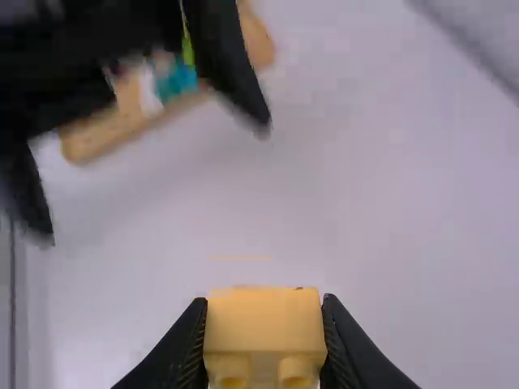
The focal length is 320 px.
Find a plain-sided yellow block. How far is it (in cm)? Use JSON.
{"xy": [263, 340], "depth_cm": 7.7}
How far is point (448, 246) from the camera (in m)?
0.32
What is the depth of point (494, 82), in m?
0.37
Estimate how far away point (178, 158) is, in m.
0.45
